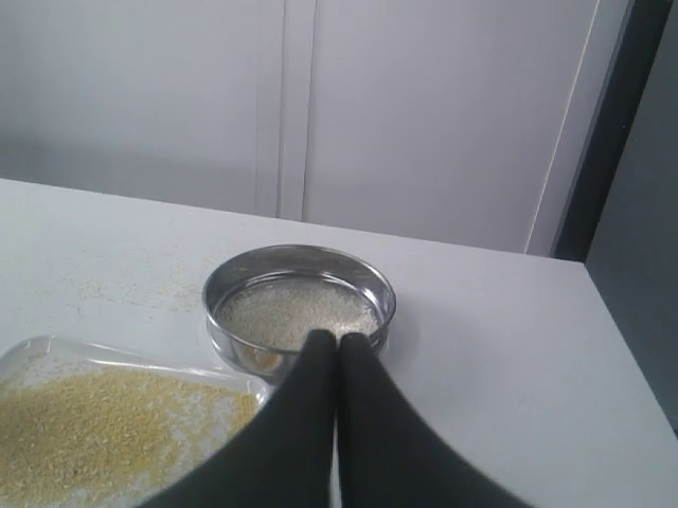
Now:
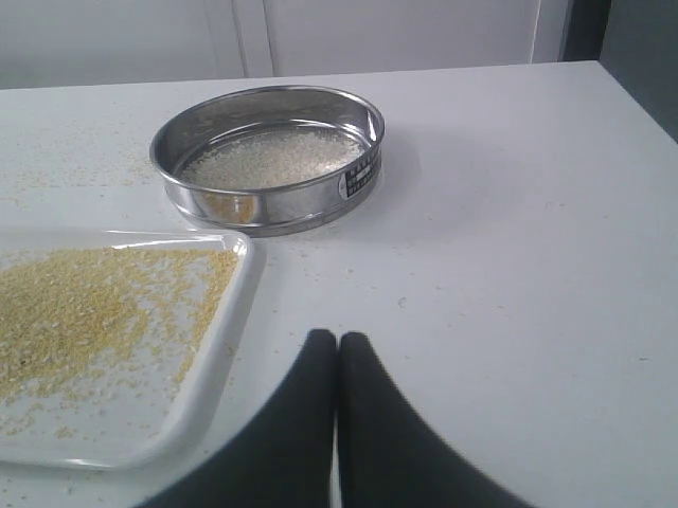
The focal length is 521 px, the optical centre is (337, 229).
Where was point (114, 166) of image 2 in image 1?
[165, 289]
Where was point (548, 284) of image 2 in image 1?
[508, 481]
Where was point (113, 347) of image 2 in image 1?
[149, 472]
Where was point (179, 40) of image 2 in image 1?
[231, 165]
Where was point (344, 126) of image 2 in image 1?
[362, 289]
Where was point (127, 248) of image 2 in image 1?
[168, 376]
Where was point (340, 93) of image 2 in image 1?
[364, 264]
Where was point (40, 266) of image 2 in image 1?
[95, 380]
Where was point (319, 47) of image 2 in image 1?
[349, 191]
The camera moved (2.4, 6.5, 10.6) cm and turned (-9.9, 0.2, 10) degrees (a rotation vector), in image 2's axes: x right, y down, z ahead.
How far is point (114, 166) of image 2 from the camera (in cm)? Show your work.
Same point in image 1: (165, 289)
Lens distortion: small
With the camera's turn undone = (165, 289) rotated by (9.9, -0.2, -10) degrees = (170, 228)
Parallax in y = 228 - 166 = 62 px
Pixels from centre = 228 - 229 = -1 px
Depth = (focal length * move down - pixels from centre * move ahead) / parallax = (521 * 6.5 - (-1) * 10.6) / 62 = (3386.5 - (-10.6)) / 62 = 3397.1 / 62 = 54.8 cm
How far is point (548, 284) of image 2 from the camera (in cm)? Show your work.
Same point in image 1: (508, 481)
Lens distortion: small
With the camera's turn undone = (508, 481) rotated by (9.9, -0.2, -10) degrees = (527, 347)
Parallax in y = 347 - 284 = 63 px
Pixels from centre = 347 - 229 = 118 px
Depth = (focal length * move down - pixels from centre * move ahead) / parallax = (521 * 6.5 - 118 * 10.6) / 63 = (3386.5 - 1250.8) / 63 = 2135.7 / 63 = 33.9 cm
